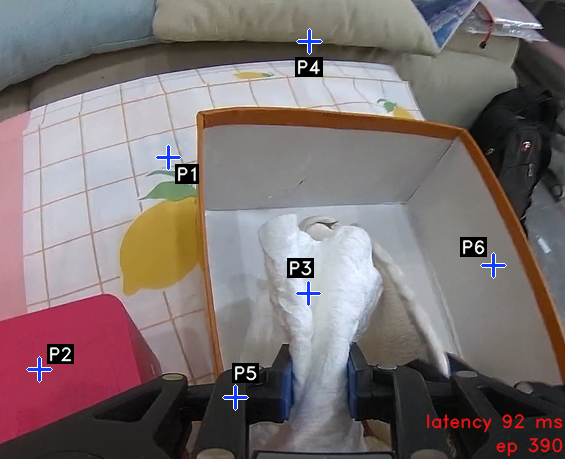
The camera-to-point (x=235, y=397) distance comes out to 8 centimetres.
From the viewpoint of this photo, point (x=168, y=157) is 34 centimetres away.
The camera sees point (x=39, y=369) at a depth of 12 centimetres.
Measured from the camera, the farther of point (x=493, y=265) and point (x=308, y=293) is point (x=493, y=265).
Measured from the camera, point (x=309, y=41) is 46 centimetres away.
